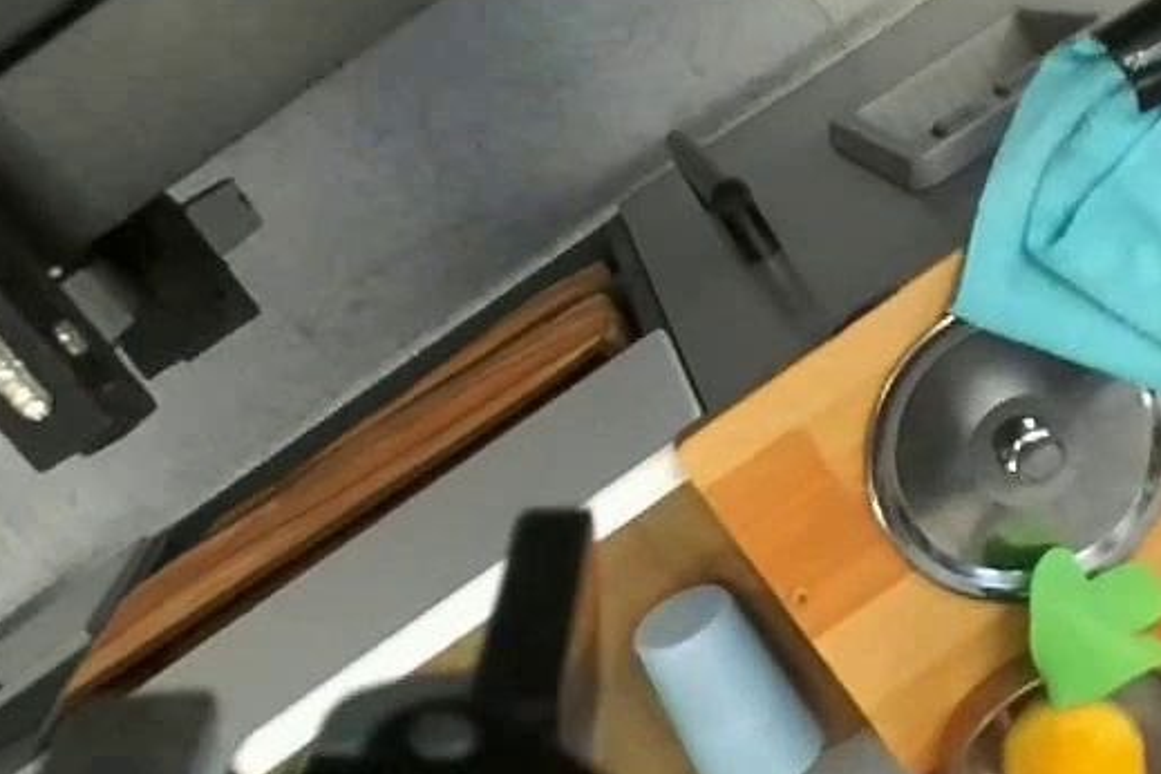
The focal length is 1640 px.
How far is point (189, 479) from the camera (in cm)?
104.1
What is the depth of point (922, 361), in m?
0.488
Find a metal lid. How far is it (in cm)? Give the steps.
Location: (1025, 450)
Edge pixels: (874, 426), (1152, 524)
Span in the image = sqrt((1152 - 874)**2 + (524 - 426)**2) = 295 px
Physical span ~ 9.4 cm
Depth = focal length * physical span / span in the image = 1640 * 9.4 / 295 = 52.3 cm
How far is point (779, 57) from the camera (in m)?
1.029
